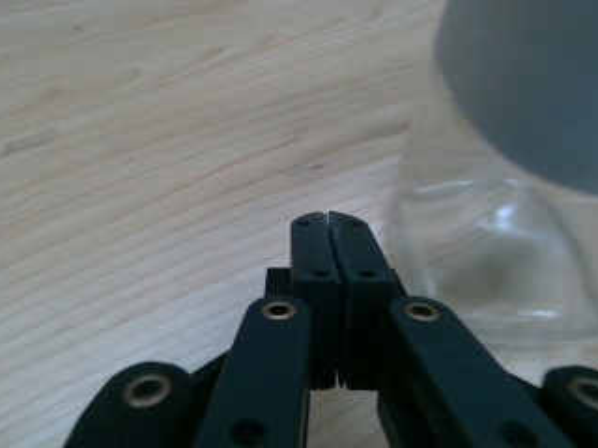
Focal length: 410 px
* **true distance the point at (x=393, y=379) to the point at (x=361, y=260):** 25 millimeters
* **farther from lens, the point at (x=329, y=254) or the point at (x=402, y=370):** The point at (x=329, y=254)
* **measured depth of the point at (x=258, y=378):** 56 millimeters
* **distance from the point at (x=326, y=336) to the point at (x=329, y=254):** 19 millimeters
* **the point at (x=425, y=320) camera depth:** 71 millimeters
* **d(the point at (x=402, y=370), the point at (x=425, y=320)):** 10 millimeters
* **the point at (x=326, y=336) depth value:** 83 millimeters
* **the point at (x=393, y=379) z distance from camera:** 74 millimeters
